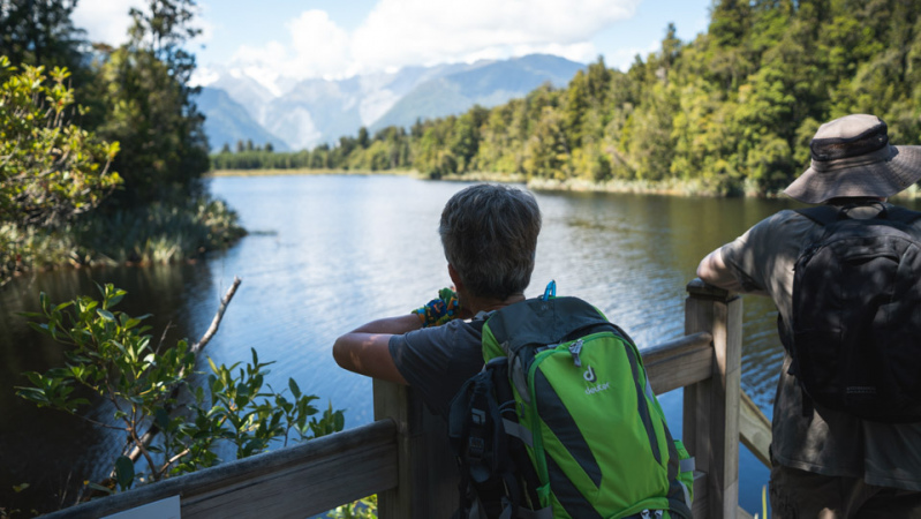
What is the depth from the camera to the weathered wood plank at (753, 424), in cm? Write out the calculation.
Edge pixels: (741, 390), (768, 467)
Actual span parallel to the image plane ≈ 34.3 cm
Span in the image = sqrt((768 - 741)^2 + (467 - 390)^2) = 82 px
Focal length ≈ 670 px
Distance = focal length * actual span / span in the image = 670 * 34.3 / 82 = 280.3 cm
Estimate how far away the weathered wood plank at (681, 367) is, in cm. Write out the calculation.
Edge pixels: (646, 373), (712, 351)
Actual span parallel to the image plane ≈ 22.0 cm
Span in the image = sqrt((712 - 646)^2 + (373 - 351)^2) = 70 px
Distance = focal length * actual span / span in the image = 670 * 22.0 / 70 = 210.6 cm
